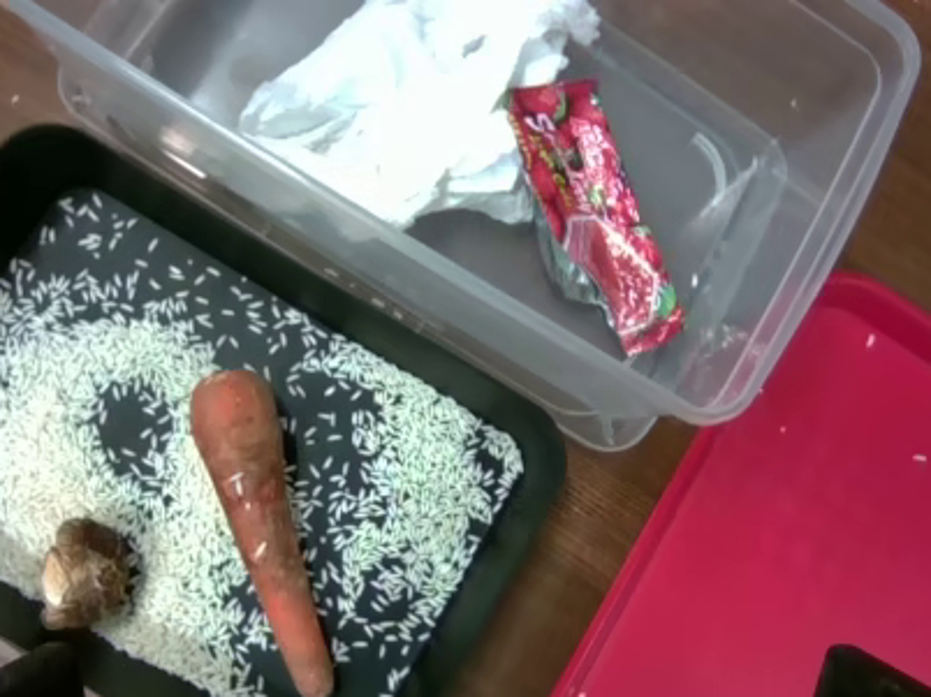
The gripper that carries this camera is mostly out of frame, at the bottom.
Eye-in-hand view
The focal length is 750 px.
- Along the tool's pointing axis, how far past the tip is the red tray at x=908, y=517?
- 9.6 inches.
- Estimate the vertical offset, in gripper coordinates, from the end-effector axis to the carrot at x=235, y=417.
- Down 2.4 inches.
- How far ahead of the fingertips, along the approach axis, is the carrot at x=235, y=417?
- 8.0 inches.
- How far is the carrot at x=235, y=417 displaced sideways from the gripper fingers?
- Left 3.5 inches.
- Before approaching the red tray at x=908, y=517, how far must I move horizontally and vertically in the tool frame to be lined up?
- Right 9.0 inches and down 5.4 inches.
